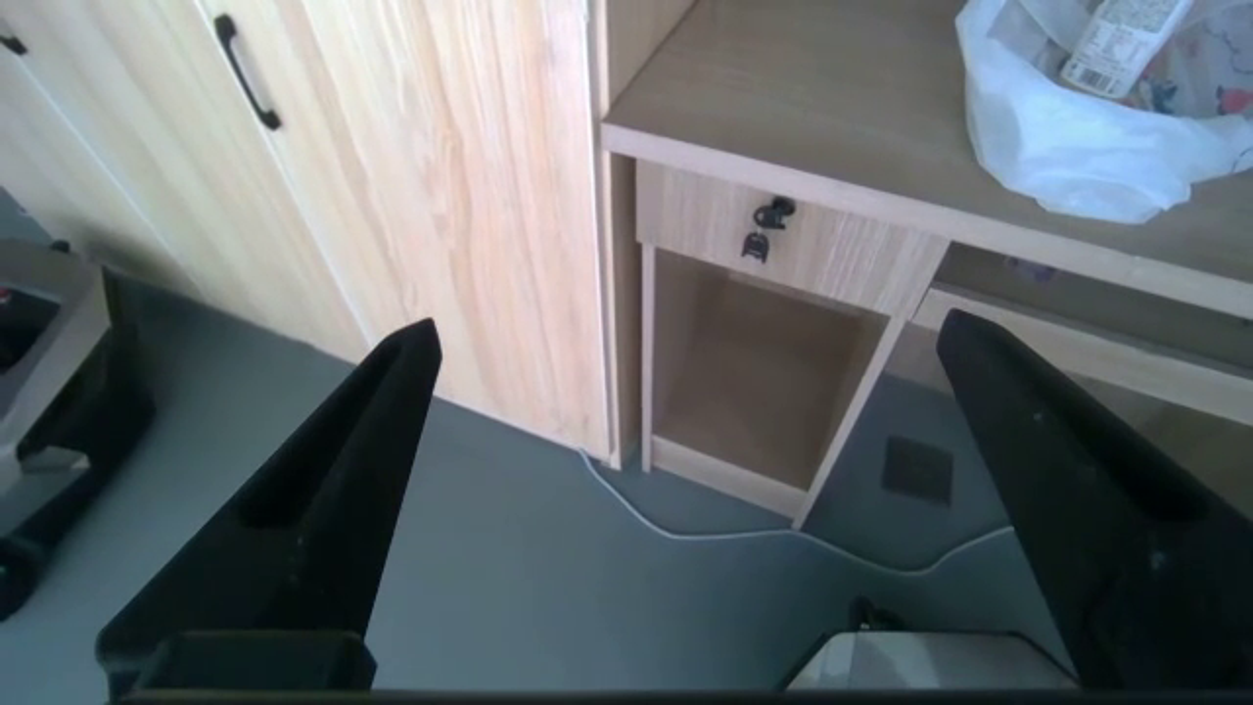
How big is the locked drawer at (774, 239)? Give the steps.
True span ≈ 28.7 cm
Endpoints: (636, 203), (928, 279)
Span in pixels = √((928 − 636)² + (279 − 203)²) = 302 px
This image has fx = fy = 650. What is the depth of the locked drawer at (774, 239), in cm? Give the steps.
Distance from the camera = focal length × true span ÷ span in pixels = 650 × 28.7 ÷ 302 = 61.8 cm
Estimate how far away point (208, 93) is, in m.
0.762
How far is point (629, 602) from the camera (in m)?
1.006
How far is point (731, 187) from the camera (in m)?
0.595
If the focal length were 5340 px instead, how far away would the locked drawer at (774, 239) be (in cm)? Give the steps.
Distance from the camera = focal length × true span ÷ span in pixels = 5340 × 28.7 ÷ 302 = 507.5 cm
